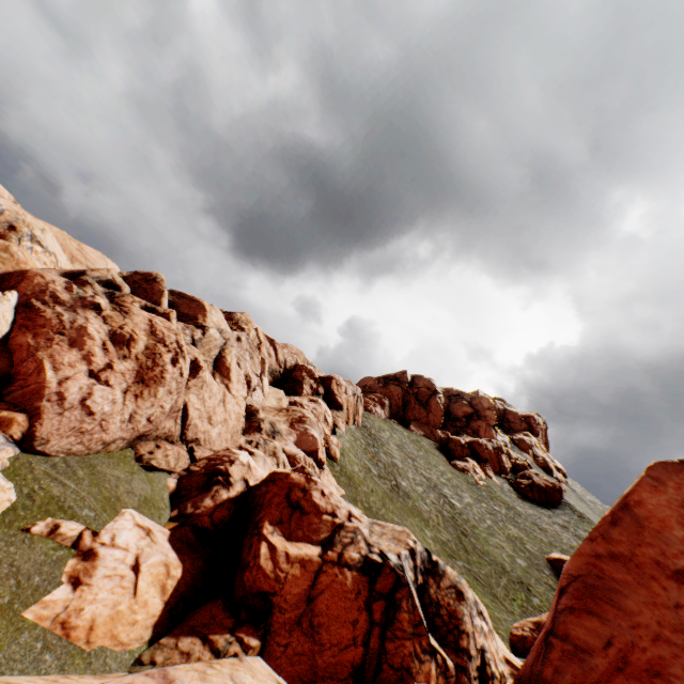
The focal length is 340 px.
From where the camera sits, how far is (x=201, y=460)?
1648 centimetres

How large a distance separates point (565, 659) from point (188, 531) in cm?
1344

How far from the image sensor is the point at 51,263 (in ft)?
202

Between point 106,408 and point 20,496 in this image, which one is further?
point 106,408

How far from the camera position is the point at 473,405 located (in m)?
73.8

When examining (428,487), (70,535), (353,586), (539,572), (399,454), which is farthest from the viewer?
(399,454)

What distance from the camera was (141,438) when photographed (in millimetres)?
13898

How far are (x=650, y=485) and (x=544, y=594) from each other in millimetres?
21739

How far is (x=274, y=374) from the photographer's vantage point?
138 ft

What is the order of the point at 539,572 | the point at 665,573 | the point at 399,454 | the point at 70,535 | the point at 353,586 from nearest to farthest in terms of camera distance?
1. the point at 70,535
2. the point at 353,586
3. the point at 665,573
4. the point at 539,572
5. the point at 399,454

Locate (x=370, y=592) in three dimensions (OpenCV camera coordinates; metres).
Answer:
(0.95, 8.44, 11.52)

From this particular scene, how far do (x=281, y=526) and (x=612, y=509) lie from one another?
13715 millimetres

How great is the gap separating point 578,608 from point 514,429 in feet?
245

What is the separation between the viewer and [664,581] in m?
12.3

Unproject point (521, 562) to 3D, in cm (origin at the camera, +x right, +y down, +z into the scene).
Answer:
(1737, 2142, 3319)

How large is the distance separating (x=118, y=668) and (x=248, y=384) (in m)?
19.7

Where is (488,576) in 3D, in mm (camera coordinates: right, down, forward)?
(12535, 20010, 29172)

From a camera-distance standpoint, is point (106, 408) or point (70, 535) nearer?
point (70, 535)

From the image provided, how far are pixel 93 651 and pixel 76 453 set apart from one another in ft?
19.2

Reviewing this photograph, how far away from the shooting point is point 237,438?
70.8ft

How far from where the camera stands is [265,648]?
9.88 metres

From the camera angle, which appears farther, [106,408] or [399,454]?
[399,454]

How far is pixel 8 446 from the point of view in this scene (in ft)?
33.7
